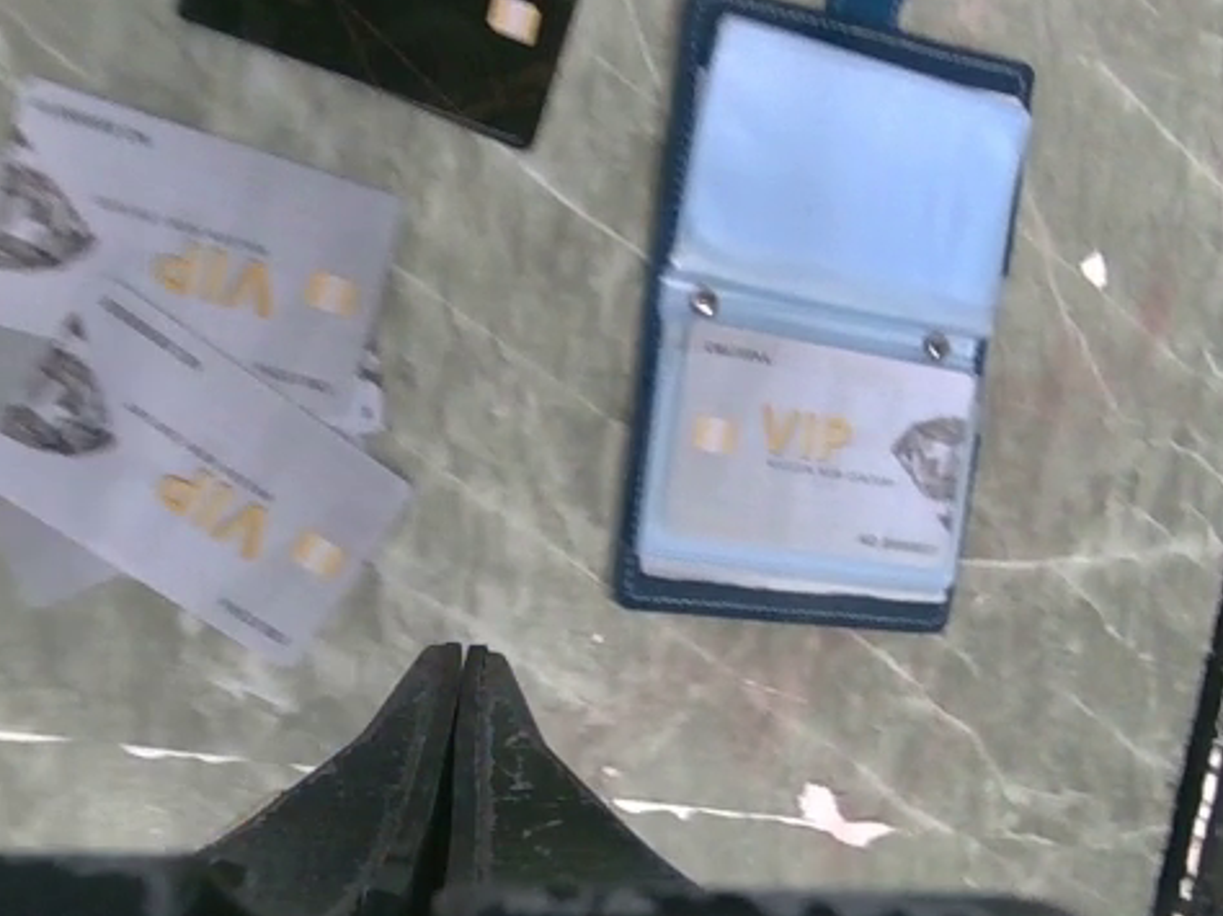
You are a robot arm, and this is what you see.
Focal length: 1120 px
From the image, estimate how long the silvery VIP card seen at <156, 452> really is. (in cm) Answer in a sentence. Answer: The true length of the silvery VIP card seen at <156, 452>, not its pixel size, is 8.5 cm.
I'm curious how wide the silvery VIP card seen at <156, 452> is. (in cm) Answer in a sentence. Answer: A grasp on the silvery VIP card seen at <156, 452> requires a jaw opening of about 5.4 cm.
the depth at the card holder seen at <847, 125> in cm? Answer in a sentence. Answer: Relative to the camera, the card holder seen at <847, 125> sits at a depth of 28.4 cm.
Can you tell how far the silvery VIP card seen at <156, 452> is from the camera in cm? Answer in a sentence. Answer: Seen from the camera, the silvery VIP card seen at <156, 452> lies at a depth of 25.5 cm.
